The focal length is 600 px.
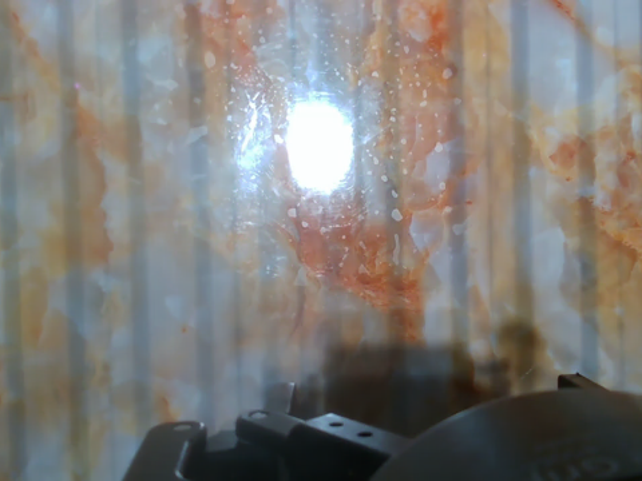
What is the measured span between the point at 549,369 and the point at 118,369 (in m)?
0.305

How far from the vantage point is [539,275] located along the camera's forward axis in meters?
0.429

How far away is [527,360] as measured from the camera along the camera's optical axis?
1.410 feet

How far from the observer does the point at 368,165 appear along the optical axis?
428mm

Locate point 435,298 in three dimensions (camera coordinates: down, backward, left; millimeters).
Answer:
(41, -429, -81)

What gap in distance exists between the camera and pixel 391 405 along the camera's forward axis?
1.411 feet

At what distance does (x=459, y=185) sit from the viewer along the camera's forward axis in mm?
428

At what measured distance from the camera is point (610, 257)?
42.8 cm

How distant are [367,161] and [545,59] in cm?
14.3

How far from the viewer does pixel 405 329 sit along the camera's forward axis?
42.9 centimetres

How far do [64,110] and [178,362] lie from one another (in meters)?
0.195

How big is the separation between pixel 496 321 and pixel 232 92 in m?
0.247

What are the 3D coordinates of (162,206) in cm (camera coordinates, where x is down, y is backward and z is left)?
(-2.4, -42.8, 11.2)

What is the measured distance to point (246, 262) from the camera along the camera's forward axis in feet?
1.405

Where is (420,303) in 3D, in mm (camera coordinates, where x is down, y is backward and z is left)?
(45, -429, -71)

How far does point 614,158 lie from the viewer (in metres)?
0.427

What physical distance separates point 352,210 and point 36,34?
25.4cm

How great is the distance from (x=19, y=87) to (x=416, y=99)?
0.916ft
